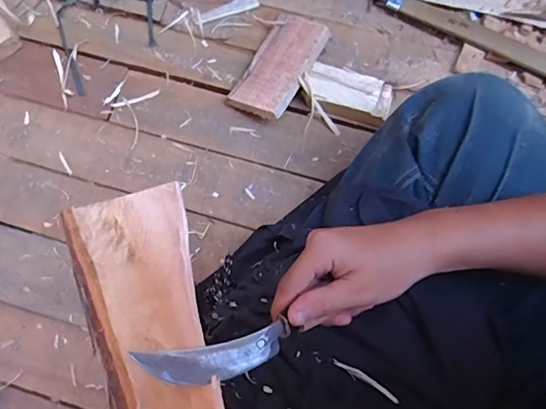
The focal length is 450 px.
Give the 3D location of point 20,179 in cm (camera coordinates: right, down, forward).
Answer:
(-34.5, -3.5, 58.0)

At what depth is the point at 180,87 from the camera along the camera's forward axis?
622 millimetres

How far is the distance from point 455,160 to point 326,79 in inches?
9.48

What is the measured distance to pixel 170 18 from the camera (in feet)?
2.104

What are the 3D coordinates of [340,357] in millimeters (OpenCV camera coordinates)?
(52, 124, 374)

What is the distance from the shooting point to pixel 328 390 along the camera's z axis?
347 millimetres

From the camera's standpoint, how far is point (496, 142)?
420 millimetres

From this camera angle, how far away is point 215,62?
633 mm

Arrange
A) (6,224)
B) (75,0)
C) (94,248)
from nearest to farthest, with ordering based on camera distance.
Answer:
(94,248) < (6,224) < (75,0)

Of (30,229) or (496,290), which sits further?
(30,229)

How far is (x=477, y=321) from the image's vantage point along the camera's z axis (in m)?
0.392

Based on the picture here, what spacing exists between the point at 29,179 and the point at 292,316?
44.7cm

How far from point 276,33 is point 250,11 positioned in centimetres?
6.4

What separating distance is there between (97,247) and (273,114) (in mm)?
337

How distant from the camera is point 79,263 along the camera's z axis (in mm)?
304

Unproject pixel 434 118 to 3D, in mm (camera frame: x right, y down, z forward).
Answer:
(145, -79, 435)

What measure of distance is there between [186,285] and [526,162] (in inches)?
12.36

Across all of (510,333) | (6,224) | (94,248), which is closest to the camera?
(94,248)

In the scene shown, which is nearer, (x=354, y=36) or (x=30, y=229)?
(x=30, y=229)

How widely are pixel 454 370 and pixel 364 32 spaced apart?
46.4 centimetres

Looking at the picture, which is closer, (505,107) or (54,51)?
(505,107)

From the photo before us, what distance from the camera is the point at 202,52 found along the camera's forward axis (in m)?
0.635

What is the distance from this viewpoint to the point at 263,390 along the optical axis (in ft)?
1.140
